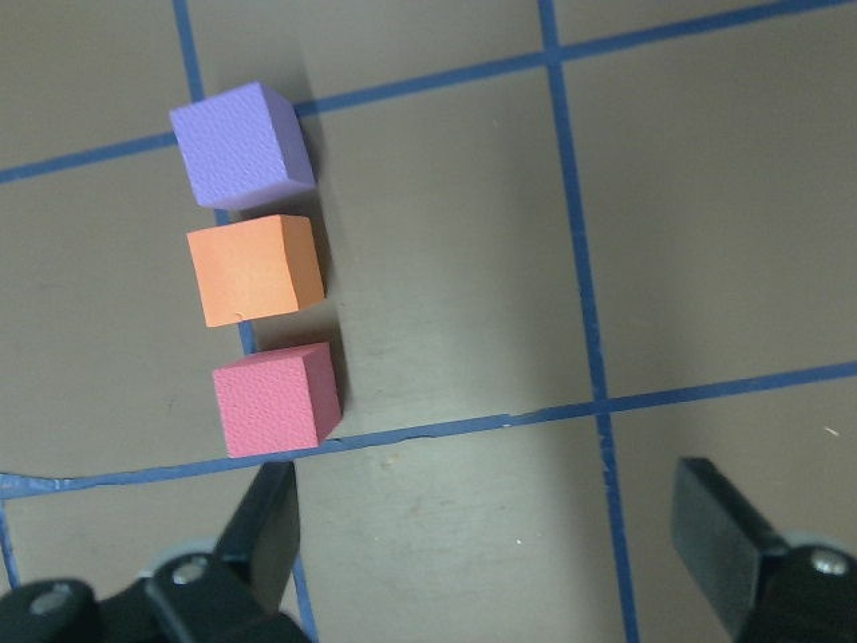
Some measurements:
Q: How far left/right must the TCP travel to sit in line with the pinkish-red block at pixel (277,401)?
A: left 4.7 inches B: right 4.7 inches
A: A
Q: The gripper needs to line up with the purple block at pixel (239,137); what side-to-side move does that take?
A: right 5.4 inches B: left 5.4 inches
A: B
Q: How far in front of the end effector tip, along its axis, is the orange block at pixel (257,264)?
A: 9.3 inches B: 5.7 inches
A: A
Q: to reach the orange block at pixel (257,264) do the jaws go right?
A: No B: Yes
A: A
Q: My camera shows the purple block at pixel (239,137); should I move up or down in this frame to point straight at it?
A: up B: down
A: A
Q: Approach-axis distance from fingertips to the purple block at pixel (239,137), please.
A: 14.2 inches B: 9.4 inches C: 21.5 inches
A: B
Q: Give me the depth of the pinkish-red block at pixel (277,401).
A: 15.7 inches B: 7.6 inches C: 3.7 inches
A: A
